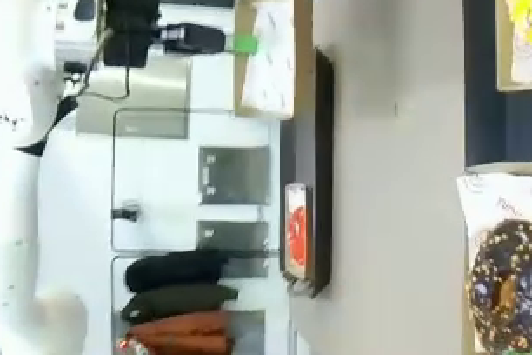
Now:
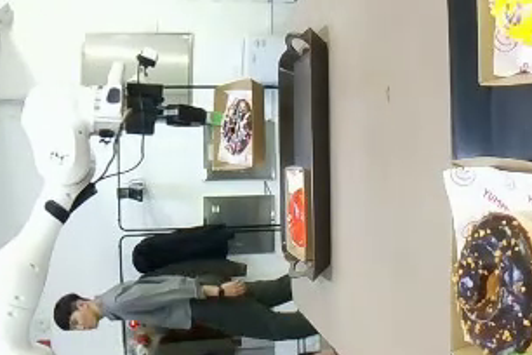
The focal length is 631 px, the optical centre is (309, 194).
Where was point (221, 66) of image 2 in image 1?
[220, 92]
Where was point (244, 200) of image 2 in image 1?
[238, 226]
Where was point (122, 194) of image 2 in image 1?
[115, 214]
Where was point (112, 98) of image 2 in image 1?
moved
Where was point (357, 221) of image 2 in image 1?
[360, 239]
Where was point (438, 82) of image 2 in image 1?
[451, 96]
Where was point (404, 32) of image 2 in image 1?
[415, 47]
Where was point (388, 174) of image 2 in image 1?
[395, 191]
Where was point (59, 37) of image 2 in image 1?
hidden
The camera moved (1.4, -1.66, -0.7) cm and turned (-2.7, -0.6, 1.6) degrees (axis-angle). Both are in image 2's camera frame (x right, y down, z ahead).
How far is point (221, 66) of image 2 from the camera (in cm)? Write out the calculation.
In image 1: (220, 92)
Lens distortion: small
With the camera's turn undone = (220, 92) rotated by (2.7, 0.6, -1.6) degrees = (223, 64)
Parallax in x = 223 − 221 = 2 px, too small to triangulate
Depth by eye ≈ 429.2 cm
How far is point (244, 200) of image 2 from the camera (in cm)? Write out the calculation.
In image 1: (238, 226)
Lens distortion: small
With the camera's turn undone = (238, 226) rotated by (2.7, 0.6, -1.6) degrees = (245, 198)
Parallax in y = 198 − 200 = -2 px, too small to triangulate
Depth by eye ≈ 430.4 cm
